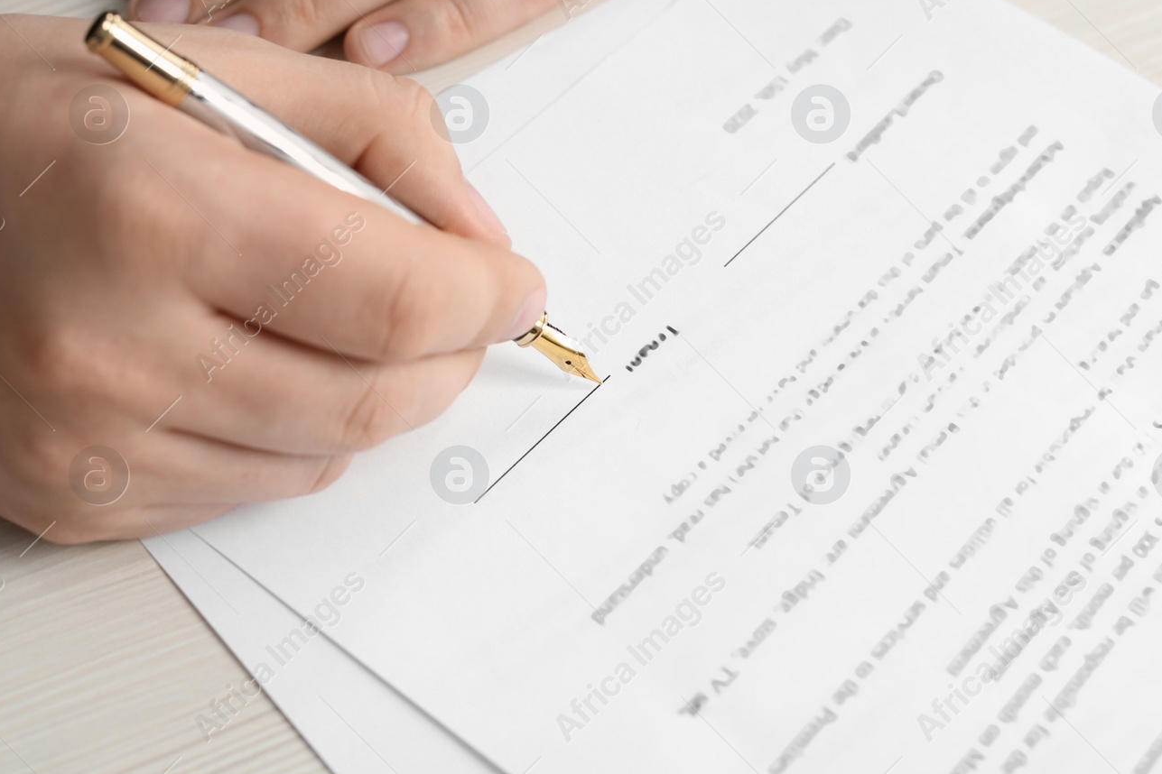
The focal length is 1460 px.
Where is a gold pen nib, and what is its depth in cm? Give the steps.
Position in the image: (559, 350)
Edge pixels: (530, 328), (599, 380)
Size in pixels = sqrt((599 - 530)^2 + (380 - 328)^2) = 86 px
True size: about 1.8 cm
Depth = focal length * true size / size in pixels = 1460 * 1.8 / 86 = 30.6 cm
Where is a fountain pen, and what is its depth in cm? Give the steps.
Position in the image: (272, 142)
Edge pixels: (98, 21), (597, 376)
Size in pixels = sqrt((597 - 98)^2 + (376 - 21)^2) = 612 px
True size: about 11.3 cm
Depth = focal length * true size / size in pixels = 1460 * 11.3 / 612 = 27.0 cm
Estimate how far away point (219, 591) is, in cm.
28.9
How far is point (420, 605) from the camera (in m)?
0.284
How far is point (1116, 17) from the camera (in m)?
0.351
